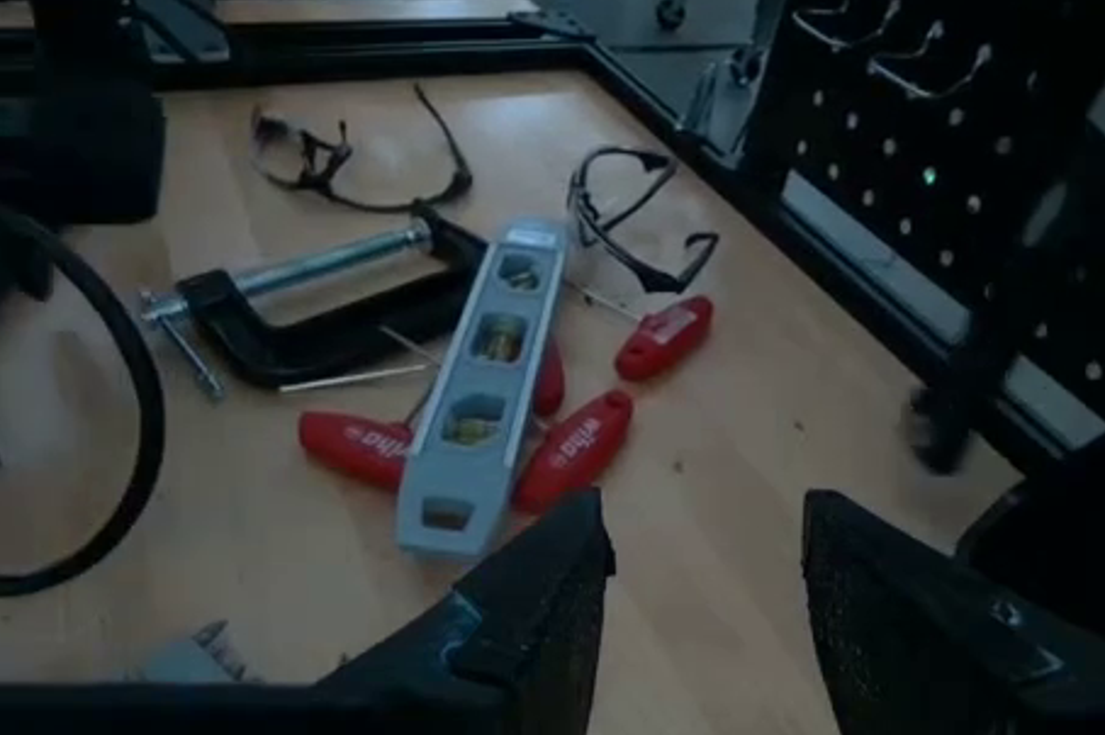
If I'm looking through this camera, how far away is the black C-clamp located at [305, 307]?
0.399 m
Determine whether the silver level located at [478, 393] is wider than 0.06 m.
No
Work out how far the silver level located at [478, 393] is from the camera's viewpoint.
0.330 m
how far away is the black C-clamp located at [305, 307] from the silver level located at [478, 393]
0.129 m
